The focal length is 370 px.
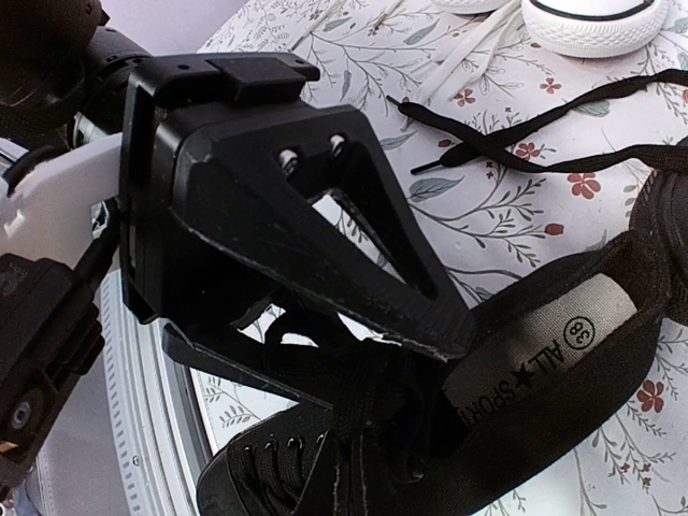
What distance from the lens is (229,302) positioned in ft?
0.385

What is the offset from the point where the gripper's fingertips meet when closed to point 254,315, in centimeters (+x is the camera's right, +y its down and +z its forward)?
(-3.4, -3.1, 3.3)

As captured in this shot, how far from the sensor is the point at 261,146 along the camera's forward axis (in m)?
0.078

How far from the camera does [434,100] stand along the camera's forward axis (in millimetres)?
218

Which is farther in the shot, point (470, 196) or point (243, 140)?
point (470, 196)

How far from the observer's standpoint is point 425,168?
205 millimetres

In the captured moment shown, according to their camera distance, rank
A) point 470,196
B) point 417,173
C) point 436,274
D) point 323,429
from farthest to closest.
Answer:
point 417,173 → point 470,196 → point 323,429 → point 436,274

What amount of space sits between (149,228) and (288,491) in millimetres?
118

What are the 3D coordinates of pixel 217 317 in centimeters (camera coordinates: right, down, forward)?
(-4.1, 2.0, 11.2)

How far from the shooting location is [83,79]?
0.104 m

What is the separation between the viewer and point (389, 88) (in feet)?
0.794

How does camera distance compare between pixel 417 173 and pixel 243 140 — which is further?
pixel 417 173

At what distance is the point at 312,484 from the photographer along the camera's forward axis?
66 millimetres

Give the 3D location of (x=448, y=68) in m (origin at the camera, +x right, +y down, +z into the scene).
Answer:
(0.069, -0.126, 0.218)

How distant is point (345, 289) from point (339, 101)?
22.5 centimetres

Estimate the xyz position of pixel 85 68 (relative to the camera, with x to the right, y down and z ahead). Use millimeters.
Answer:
(-103, -74, 106)

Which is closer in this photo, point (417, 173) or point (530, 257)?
point (530, 257)

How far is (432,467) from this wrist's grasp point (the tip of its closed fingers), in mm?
34

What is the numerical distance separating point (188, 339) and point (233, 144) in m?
0.064

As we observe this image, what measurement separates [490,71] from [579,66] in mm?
58

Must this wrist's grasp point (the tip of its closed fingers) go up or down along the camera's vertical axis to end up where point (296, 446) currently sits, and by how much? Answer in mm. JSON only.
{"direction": "down", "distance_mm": 27}

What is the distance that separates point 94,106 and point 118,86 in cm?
1.3

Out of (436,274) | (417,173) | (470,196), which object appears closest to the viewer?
(436,274)

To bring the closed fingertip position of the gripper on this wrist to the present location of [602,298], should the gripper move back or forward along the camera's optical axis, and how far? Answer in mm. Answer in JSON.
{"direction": "forward", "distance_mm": 22}

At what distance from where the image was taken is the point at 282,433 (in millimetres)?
147

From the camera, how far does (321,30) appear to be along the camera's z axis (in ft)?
1.049

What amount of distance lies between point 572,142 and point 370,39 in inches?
7.68
